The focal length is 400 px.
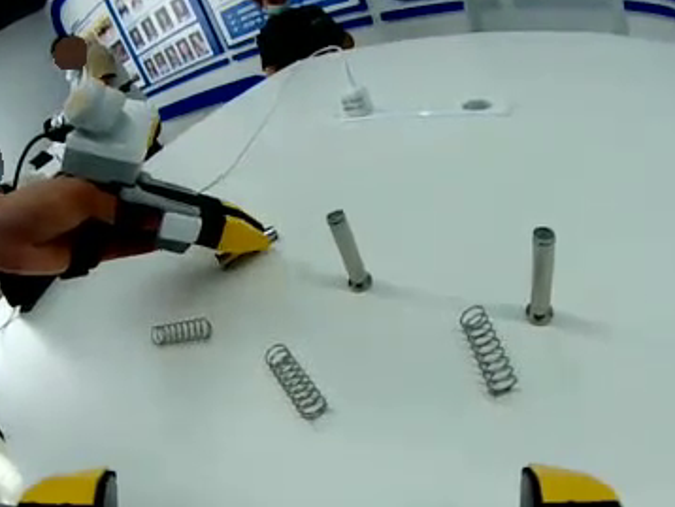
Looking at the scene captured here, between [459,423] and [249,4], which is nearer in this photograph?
[459,423]

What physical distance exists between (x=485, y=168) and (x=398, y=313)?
0.594ft

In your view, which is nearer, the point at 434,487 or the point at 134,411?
the point at 434,487

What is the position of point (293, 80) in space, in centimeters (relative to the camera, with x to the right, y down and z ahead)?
(-10.8, -44.3, 93.9)

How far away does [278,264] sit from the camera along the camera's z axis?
32.0cm

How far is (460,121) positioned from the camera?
1.440 ft

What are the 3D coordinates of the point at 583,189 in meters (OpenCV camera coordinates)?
(0.200, -0.056, 0.277)

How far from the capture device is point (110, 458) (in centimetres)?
20.9

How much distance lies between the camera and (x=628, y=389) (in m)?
0.149

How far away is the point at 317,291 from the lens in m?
0.280

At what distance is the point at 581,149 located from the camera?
32.2 cm

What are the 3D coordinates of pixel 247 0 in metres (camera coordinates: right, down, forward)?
(-0.589, -1.763, 2.295)

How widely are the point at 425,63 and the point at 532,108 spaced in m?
0.355

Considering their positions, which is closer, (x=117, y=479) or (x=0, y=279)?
(x=117, y=479)

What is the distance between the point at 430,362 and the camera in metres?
0.205

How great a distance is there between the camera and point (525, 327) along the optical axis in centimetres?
20.1

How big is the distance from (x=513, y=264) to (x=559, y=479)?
0.174 metres

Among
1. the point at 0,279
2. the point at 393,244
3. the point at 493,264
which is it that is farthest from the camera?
the point at 0,279

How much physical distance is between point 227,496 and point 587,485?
0.557 ft

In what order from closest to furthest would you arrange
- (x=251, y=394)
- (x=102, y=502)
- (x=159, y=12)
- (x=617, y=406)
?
(x=102, y=502) → (x=617, y=406) → (x=251, y=394) → (x=159, y=12)

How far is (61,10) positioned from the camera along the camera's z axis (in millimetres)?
3064

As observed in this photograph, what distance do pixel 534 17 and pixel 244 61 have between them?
7.897ft

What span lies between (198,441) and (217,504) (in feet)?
0.147
